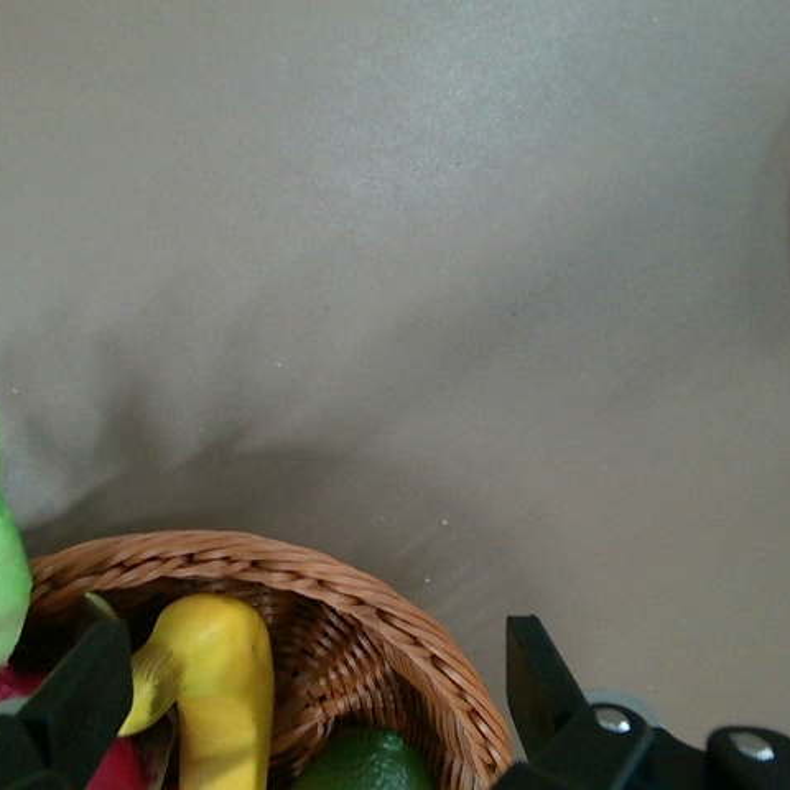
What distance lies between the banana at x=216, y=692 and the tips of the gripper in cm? 7.0 cm
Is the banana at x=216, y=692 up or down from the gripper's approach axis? down
